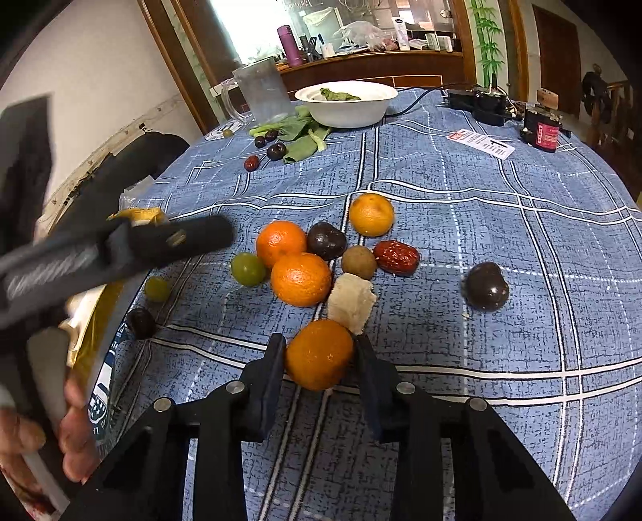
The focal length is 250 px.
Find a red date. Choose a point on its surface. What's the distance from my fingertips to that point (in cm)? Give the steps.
Where the fingertips would meet: pixel (319, 344), depth ≈ 12.9 cm
Red date: pixel (396, 257), depth ≈ 14.1 cm
Forward = object depth − fingertip depth = 14.1 − 12.9 = 1.2 cm
Right of the fingertips ≈ 4.6 cm
Down from the fingertips ≈ -4.8 cm
Distance = √(forward² + right² + down²) = √(1.2² + 4.6² + (-4.8)²) = 6.8 cm
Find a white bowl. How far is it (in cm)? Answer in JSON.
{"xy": [347, 106], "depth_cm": 25.9}
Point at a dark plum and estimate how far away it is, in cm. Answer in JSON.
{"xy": [486, 287], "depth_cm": 11.0}
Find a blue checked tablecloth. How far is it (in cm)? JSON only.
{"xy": [522, 249], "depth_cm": 13.2}
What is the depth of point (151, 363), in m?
0.156
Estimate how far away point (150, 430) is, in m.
0.049
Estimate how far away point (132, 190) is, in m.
0.654
